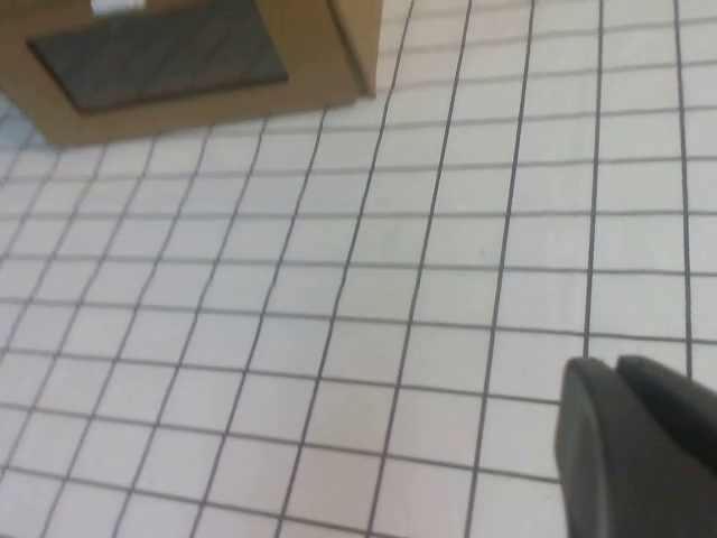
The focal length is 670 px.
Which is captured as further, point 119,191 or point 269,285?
point 119,191

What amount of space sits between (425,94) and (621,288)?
0.658 ft

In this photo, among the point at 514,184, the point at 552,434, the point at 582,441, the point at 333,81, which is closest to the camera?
the point at 582,441

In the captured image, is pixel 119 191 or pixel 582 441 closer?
pixel 582 441

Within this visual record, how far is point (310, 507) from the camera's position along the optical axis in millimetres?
351

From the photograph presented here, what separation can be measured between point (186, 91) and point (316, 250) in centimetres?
17.2

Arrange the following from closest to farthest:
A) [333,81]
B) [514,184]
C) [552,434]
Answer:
[552,434] → [514,184] → [333,81]

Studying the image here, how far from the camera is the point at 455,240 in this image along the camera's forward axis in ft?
1.334

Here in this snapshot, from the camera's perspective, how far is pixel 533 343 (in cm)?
35.9

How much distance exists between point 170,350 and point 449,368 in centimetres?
17.9

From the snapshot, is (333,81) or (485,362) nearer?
(485,362)

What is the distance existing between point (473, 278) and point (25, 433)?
297 mm

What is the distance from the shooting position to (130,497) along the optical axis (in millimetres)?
387

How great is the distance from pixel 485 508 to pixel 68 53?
407 millimetres

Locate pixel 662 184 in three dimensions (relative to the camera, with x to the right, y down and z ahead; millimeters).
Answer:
(176, -52, 384)

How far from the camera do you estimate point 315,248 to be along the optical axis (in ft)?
1.430

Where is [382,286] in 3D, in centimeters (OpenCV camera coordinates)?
(2.0, 0.6, 40.5)

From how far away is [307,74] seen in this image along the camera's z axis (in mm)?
475

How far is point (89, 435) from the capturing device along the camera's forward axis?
417mm

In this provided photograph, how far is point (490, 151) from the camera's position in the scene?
1.425ft

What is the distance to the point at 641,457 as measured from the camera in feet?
0.268

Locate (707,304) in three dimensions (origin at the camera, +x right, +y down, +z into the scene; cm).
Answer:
(17.9, 1.4, 34.2)

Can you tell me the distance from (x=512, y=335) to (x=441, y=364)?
41mm
